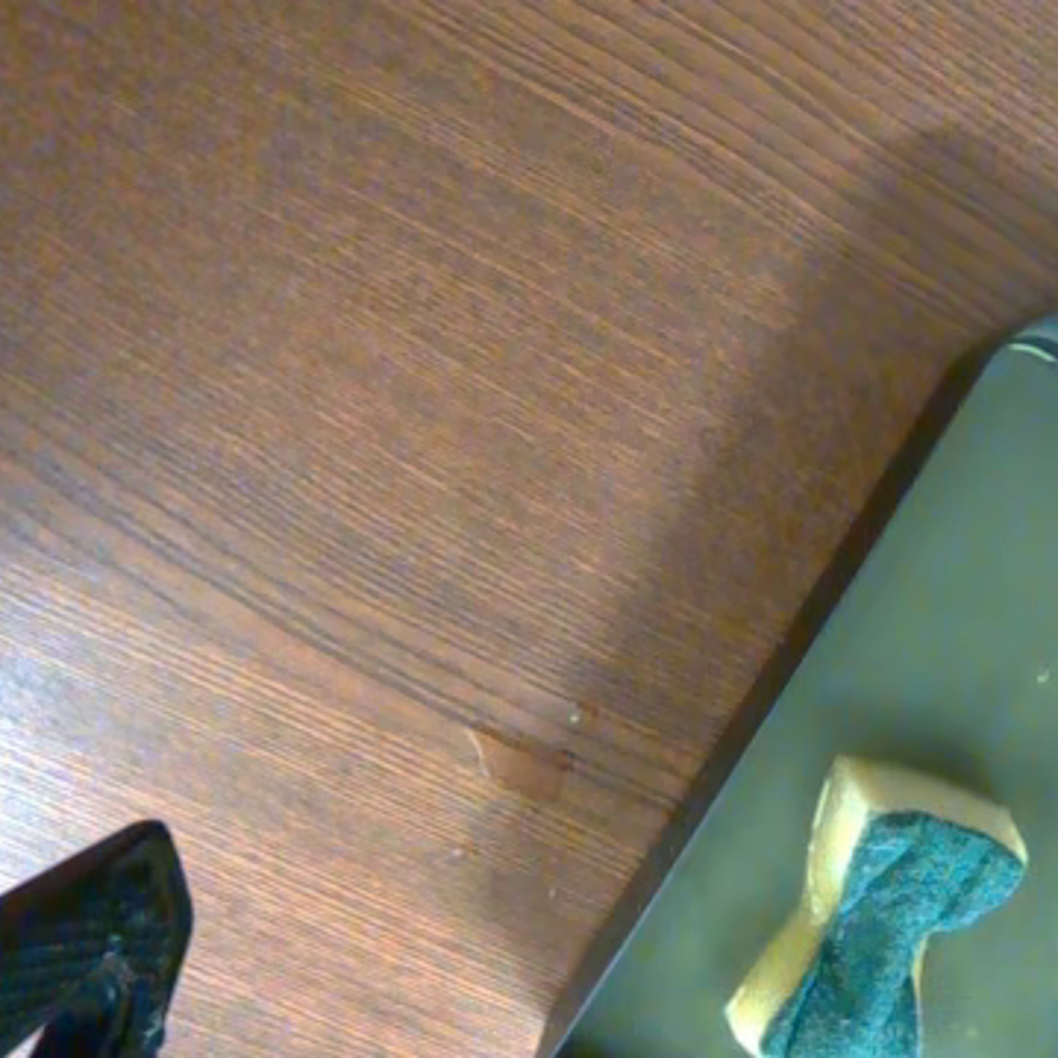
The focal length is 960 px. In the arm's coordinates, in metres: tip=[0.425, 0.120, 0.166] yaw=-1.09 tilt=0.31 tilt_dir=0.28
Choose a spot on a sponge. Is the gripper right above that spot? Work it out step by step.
Sponge: at (918, 850)
Where the gripper would land: (621, 555)
Offset right in the picture ~ 0.080 m
Offset up in the picture ~ -0.074 m
Picture right, in the arm's axes = (cos(yaw), sin(yaw)) = (cos(-1.09), sin(-1.09)) = (0.462, -0.887)
Picture up, in the arm's axes = (-sin(yaw), cos(yaw)) = (0.887, 0.462)
Move = offset right * picture right + offset up * picture up = 0.080 * (0.462, -0.887) + (-0.074) * (0.887, 0.462) = (-0.029, -0.105) m
New position = tip + move = (0.425, 0.120) + (-0.029, -0.105) = (0.396, 0.015) m
Length of the move = sqrt((-0.029)**2 + (-0.105)**2) = 0.109 m
Lined up (within 0.02 m)? 0.109 >= 0.02, so no
